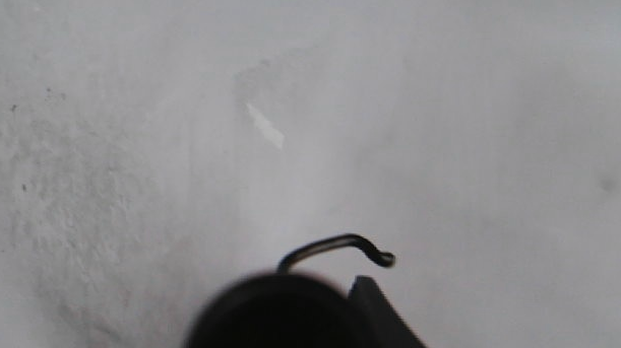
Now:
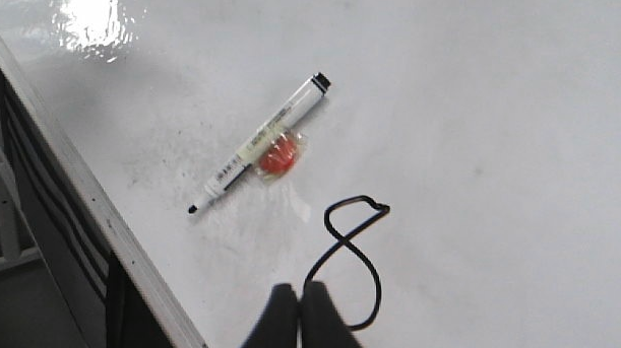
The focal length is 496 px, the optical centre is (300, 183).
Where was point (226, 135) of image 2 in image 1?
[90, 112]
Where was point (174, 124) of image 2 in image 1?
[4, 93]
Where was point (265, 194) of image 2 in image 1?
[166, 226]
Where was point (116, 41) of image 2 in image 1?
out of view
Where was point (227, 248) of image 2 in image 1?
[103, 329]
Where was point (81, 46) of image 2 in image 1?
out of view
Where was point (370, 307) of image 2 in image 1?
out of view
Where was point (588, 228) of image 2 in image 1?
out of view
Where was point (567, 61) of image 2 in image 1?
out of view
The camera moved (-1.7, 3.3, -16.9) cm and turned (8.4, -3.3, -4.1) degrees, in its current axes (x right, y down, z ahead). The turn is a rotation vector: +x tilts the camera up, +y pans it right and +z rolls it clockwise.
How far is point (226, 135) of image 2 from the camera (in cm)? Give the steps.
In image 1: (90, 112)
Lens distortion: small
Without the rotation = (90, 112) rotated by (-8.4, 3.3, 4.1) degrees = (128, 173)
Disparity in x = 128 - 226 = -98 px
Pixels from centre = 128 - 300 = -172 px
Depth = (focal length * move right - pixels from centre * move ahead) / disparity = (496 * (-1.7) - (-172) * (-16.9)) / (-98) = (-843.2 - 2906.8) / (-98) = -3750 / (-98) = 38.3 cm
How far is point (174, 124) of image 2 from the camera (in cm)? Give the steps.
In image 1: (4, 93)
Lens distortion: small
Without the rotation = (4, 93) rotated by (-8.4, 3.3, 4.1) degrees = (51, 149)
Disparity in x = 51 - 174 = -123 px
Pixels from centre = 51 - 300 = -249 px
Depth = (focal length * move right - pixels from centre * move ahead) / disparity = (496 * (-1.7) - (-249) * (-16.9)) / (-123) = (-843.2 - 4208.1) / (-123) = -5051.3 / (-123) = 41.1 cm
